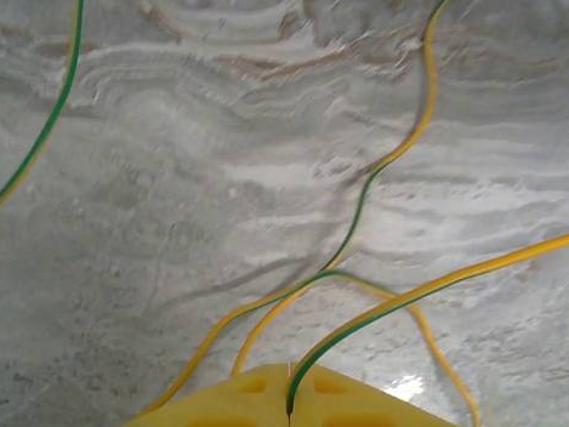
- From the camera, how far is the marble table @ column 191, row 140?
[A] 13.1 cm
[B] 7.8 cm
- A
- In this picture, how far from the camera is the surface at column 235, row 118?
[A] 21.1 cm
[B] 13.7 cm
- B
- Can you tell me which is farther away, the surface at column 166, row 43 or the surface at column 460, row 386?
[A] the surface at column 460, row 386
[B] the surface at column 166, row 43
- A
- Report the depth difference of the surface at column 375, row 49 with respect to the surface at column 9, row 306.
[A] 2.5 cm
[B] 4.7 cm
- B
